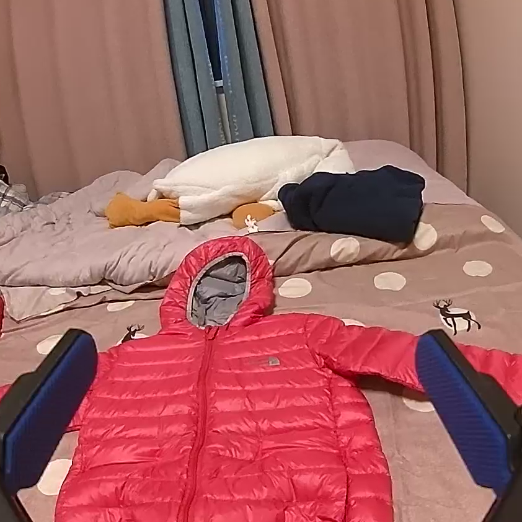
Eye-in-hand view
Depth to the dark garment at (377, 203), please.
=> 80.9 cm
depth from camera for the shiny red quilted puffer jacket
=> 37.9 cm
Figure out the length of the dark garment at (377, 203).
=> 32.3 cm
